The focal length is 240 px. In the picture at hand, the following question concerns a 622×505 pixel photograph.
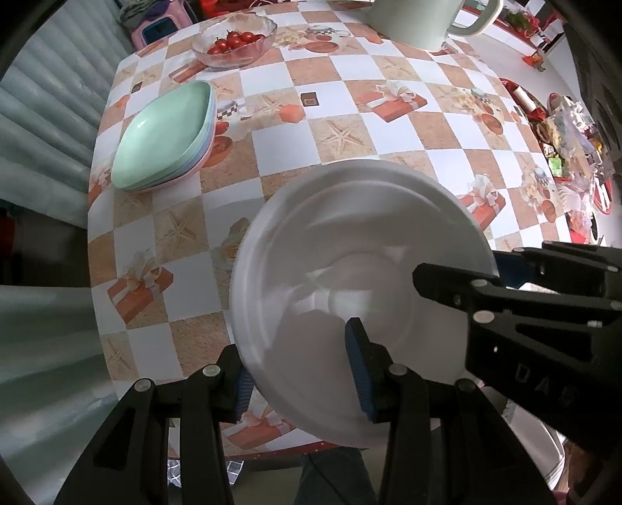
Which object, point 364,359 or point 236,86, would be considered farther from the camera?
point 236,86

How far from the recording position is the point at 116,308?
215mm

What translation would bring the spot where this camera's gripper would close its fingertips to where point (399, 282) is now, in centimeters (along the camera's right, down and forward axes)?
(5.5, -2.4, 0.3)

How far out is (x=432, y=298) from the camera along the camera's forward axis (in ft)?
0.338

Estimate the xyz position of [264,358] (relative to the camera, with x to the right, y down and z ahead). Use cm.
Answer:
(-1.6, 3.6, 8.6)

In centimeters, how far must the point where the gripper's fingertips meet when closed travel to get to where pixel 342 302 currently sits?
2.5

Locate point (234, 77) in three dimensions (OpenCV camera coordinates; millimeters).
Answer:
(-97, -255, 241)

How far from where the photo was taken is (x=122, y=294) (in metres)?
0.217

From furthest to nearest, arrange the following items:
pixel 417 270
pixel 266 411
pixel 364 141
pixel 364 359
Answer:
1. pixel 364 141
2. pixel 266 411
3. pixel 417 270
4. pixel 364 359

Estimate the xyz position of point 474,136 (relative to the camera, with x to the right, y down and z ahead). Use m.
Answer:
(0.240, -0.182, 0.238)

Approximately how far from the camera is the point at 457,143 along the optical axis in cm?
23.7

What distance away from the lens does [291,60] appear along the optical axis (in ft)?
0.801

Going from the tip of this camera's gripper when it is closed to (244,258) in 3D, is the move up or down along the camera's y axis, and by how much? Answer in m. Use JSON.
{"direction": "up", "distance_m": 0.037}

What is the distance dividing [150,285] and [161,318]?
3.8 centimetres

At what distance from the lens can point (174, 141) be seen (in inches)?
8.86

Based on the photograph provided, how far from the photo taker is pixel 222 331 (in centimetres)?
21.8

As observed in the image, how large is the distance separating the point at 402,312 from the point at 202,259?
0.188 m

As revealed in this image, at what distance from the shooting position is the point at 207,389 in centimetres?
6.6

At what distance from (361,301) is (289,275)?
0.148ft

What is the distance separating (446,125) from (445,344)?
286mm

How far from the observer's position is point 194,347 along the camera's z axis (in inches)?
8.49

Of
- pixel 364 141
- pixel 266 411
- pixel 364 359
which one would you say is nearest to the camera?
pixel 364 359

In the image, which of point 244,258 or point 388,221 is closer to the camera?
point 244,258

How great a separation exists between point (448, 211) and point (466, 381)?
84mm

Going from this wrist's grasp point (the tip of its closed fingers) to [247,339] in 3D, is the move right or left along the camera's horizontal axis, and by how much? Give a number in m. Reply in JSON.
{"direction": "left", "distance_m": 0.021}

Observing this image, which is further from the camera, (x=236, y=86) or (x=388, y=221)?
(x=236, y=86)

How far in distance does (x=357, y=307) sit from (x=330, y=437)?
0.073 m
